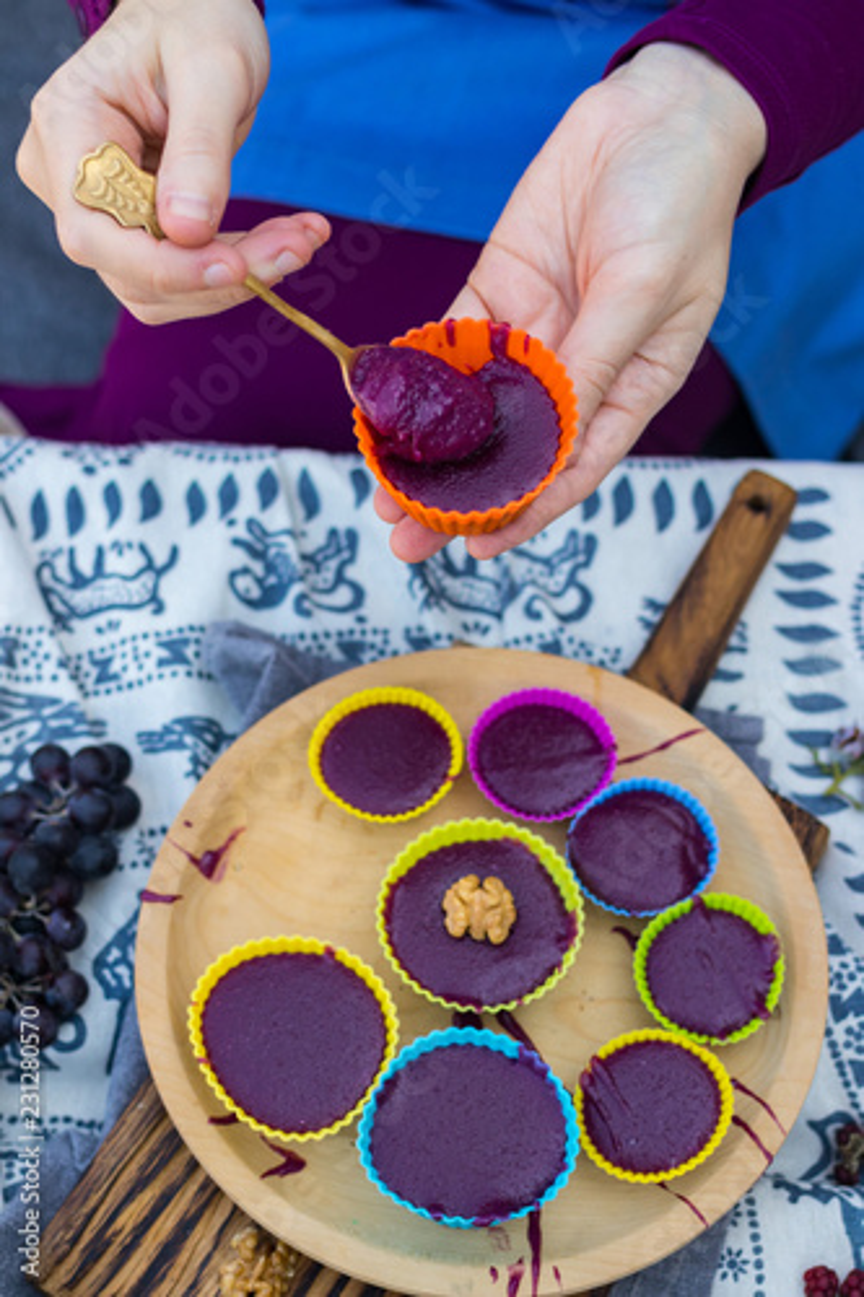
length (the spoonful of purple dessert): 15.3 cm.
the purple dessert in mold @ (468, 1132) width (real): 5.8 cm.
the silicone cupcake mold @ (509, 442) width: 7.0 cm.
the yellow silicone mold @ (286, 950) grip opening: 6.7 cm.
